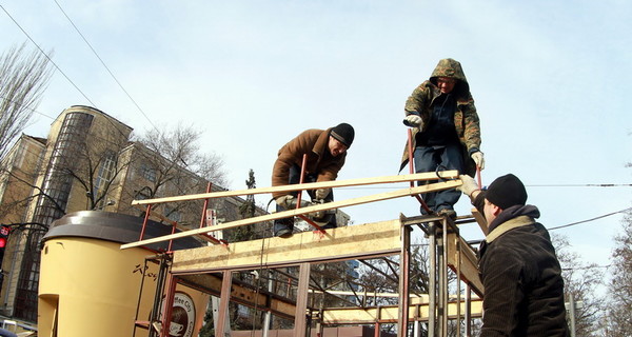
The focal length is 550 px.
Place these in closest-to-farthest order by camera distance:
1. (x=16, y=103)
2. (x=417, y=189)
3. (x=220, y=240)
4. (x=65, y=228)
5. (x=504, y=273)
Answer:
(x=504, y=273) < (x=417, y=189) < (x=220, y=240) < (x=65, y=228) < (x=16, y=103)

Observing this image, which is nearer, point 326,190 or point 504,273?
point 504,273

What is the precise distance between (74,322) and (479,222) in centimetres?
583

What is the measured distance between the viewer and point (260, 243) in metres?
6.23

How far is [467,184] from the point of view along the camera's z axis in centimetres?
450

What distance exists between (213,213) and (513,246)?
5.93 metres

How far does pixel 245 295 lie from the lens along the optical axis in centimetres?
795

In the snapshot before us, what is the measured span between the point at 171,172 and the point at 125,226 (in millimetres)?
23259

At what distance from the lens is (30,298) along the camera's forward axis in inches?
1323

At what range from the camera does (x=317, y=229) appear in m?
5.74

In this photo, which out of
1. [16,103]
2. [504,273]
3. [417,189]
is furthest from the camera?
[16,103]

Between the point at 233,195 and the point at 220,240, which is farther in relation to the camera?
the point at 220,240

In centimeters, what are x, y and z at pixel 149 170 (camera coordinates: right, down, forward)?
(-952, 9, 3153)

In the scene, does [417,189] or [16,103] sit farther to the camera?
[16,103]

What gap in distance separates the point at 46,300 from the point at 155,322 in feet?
9.14

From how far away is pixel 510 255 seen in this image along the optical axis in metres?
3.01

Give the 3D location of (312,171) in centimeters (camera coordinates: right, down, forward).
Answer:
(-4, 3, 661)

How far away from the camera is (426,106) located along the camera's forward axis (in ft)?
19.9

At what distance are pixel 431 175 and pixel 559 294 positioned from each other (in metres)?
1.65

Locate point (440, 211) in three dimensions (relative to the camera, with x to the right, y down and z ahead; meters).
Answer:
(1.20, 0.41, 5.33)

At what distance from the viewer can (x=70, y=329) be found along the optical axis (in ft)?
25.8

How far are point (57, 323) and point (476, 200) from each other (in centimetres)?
663

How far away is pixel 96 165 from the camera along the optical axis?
30.5 meters
